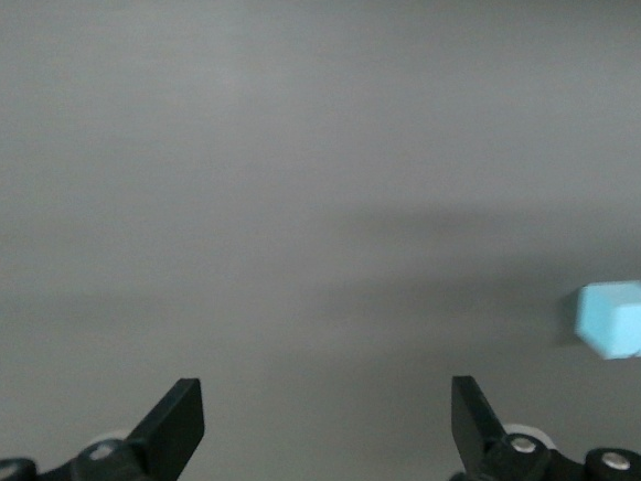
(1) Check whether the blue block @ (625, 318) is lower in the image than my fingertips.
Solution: No.
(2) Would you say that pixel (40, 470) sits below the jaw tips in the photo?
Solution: Yes.
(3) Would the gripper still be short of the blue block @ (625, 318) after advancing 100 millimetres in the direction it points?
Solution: Yes.
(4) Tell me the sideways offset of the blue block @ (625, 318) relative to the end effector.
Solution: 28.4 centimetres to the right.
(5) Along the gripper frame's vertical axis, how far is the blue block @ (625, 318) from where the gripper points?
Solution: 3.8 centimetres down.
